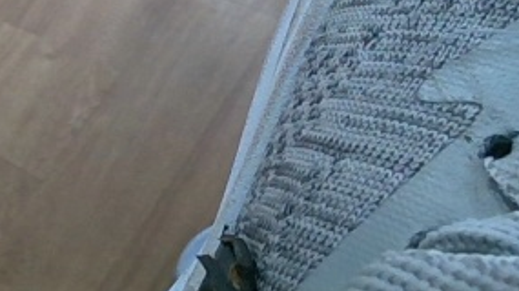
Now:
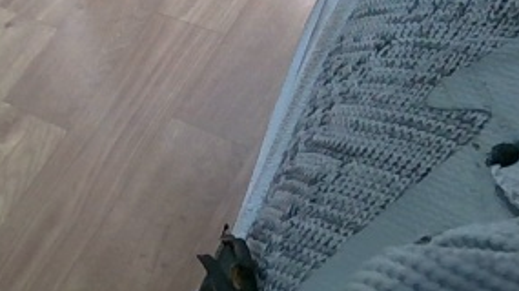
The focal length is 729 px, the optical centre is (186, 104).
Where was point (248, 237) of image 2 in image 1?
on the gripper
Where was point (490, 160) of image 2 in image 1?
on the gripper
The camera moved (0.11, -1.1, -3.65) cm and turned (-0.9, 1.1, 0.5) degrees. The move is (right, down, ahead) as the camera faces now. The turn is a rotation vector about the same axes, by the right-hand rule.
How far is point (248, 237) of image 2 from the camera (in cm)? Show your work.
Match in image 1: it moves with the camera, so can't triangulate
Estimated depth ≈ 9.2 cm
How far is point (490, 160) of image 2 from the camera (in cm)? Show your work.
Match in image 1: it moves with the camera, so can't triangulate
Estimated depth ≈ 7.8 cm
